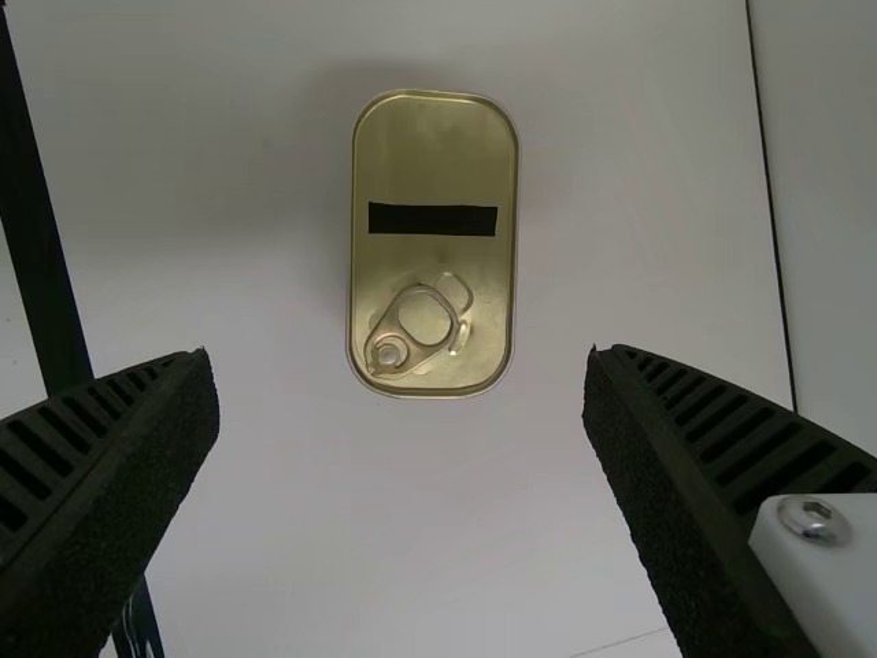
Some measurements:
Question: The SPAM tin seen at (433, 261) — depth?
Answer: Approx. 7.1 in

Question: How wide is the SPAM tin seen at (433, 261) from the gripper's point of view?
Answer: Approx. 2.2 in

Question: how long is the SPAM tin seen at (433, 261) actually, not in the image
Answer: Approx. 3.9 in

